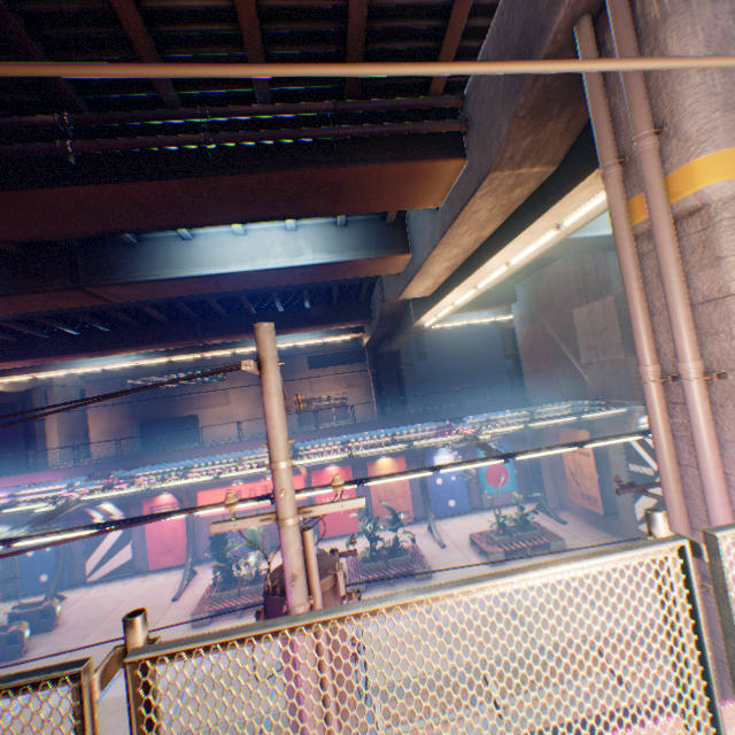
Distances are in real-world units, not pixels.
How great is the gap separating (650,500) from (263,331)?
18.9 metres

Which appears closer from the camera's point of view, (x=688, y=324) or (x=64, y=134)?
(x=688, y=324)

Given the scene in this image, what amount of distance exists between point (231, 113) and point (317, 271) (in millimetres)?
6816

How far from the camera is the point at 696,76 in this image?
155 inches

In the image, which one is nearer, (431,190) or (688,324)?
(688,324)

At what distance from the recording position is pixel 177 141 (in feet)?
23.1

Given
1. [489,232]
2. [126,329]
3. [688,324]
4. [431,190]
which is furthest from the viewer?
[126,329]

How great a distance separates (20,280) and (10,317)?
9.99 metres

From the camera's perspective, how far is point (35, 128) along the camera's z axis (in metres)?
6.86

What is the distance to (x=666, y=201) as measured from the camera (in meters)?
4.20

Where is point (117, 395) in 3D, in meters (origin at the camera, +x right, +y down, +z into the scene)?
(-3.14, 0.35, 4.62)

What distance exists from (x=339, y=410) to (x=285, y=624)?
4603 cm

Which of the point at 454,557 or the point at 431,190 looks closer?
the point at 431,190

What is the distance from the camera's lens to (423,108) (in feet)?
25.4

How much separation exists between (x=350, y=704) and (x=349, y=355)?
1681 inches

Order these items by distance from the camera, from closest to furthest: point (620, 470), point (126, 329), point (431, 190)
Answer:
point (431, 190) → point (620, 470) → point (126, 329)

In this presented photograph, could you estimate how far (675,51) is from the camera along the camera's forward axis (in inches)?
159

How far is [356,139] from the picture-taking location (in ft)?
25.6

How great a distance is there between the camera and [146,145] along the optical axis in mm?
6992

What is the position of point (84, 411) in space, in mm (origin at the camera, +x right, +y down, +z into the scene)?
(-35362, 5523, 45906)

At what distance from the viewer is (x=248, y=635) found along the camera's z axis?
1.41 m

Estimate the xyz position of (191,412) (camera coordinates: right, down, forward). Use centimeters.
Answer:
(-2070, 533, 4316)

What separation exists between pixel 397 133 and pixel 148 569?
87.6ft
